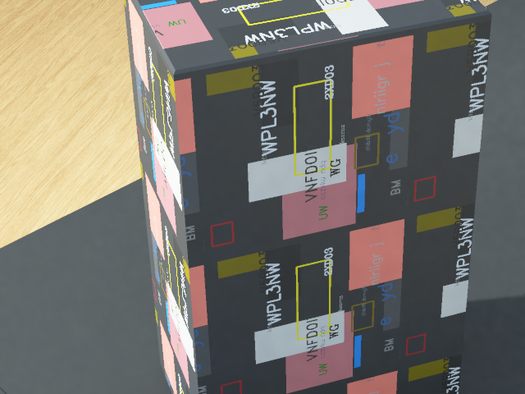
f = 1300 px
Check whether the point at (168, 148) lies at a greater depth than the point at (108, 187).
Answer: No
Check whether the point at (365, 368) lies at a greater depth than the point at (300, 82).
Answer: Yes
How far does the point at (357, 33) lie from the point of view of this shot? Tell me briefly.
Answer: Its depth is about 35.4 cm.
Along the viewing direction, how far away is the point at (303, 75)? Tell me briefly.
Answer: The depth is 35.4 cm.
